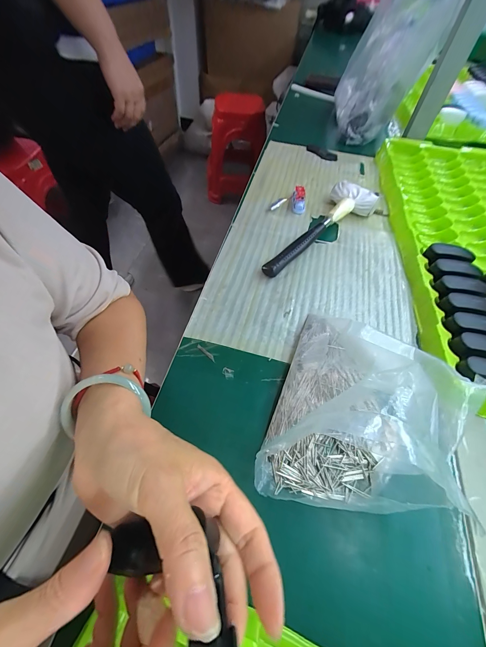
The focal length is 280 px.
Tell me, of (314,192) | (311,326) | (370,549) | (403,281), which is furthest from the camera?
(314,192)

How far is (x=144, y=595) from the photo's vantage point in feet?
0.482

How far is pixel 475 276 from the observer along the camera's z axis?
35.4cm

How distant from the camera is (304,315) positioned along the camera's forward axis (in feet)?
1.142

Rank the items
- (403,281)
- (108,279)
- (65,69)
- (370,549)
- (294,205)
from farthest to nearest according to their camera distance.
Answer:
(65,69)
(294,205)
(403,281)
(108,279)
(370,549)

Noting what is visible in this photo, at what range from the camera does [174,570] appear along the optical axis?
0.114 meters

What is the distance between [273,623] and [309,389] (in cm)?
18.3

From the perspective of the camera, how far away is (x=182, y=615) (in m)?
0.107

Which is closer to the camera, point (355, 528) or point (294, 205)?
point (355, 528)

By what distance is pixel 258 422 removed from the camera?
0.277 meters

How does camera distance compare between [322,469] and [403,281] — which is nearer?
[322,469]

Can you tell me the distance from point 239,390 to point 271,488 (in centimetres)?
9.5

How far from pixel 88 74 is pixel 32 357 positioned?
69.6cm

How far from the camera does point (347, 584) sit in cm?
21.3

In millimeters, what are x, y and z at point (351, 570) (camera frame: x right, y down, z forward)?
(86, 195, 217)

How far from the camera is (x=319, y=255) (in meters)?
0.418

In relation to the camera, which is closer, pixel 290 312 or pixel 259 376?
pixel 259 376

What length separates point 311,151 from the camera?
0.604 metres

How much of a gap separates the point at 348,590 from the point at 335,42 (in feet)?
5.135

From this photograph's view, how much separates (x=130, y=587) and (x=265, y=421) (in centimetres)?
15.8

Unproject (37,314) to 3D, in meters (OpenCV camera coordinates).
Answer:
(-0.146, -0.006, 0.196)

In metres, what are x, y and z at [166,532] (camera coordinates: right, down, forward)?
(-0.034, 0.093, 0.123)

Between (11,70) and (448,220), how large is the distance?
92.6 centimetres
